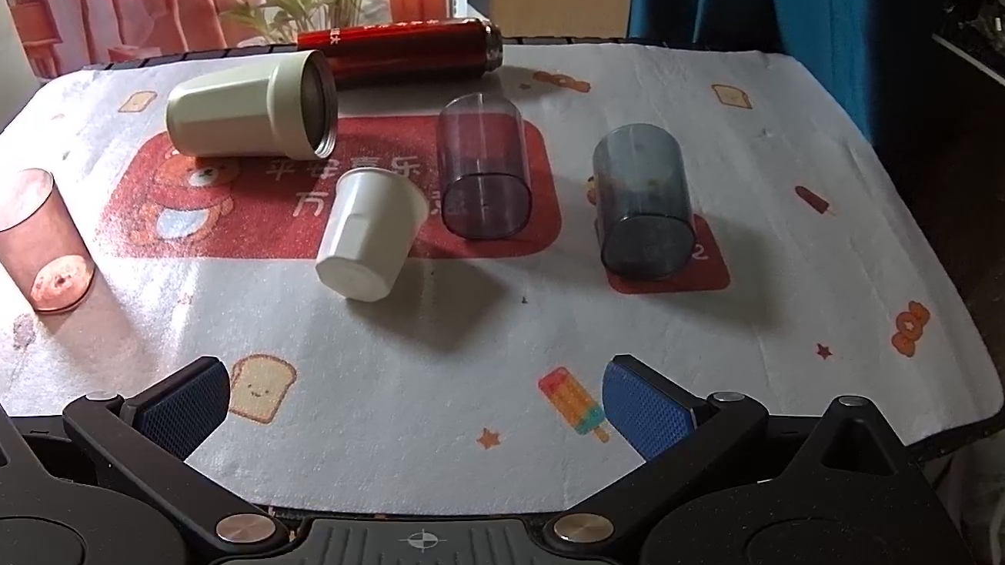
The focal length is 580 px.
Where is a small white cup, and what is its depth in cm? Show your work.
Pixel: (370, 233)
Endpoints: (353, 300), (391, 170)
Apparent size = sqrt((391 - 353)**2 + (300 - 170)**2) = 135 px
Physical size ~ 8.4 cm
Depth = focal length * physical size / apparent size = 580 * 8.4 / 135 = 36.1 cm
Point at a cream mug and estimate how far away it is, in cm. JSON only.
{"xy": [251, 115], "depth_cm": 42.3}
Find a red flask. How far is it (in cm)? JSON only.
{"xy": [401, 52], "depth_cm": 52.1}
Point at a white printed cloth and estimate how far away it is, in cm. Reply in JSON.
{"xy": [443, 342], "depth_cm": 33.9}
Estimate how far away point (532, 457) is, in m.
0.28
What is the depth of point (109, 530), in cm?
5.1
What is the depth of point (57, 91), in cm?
61.2
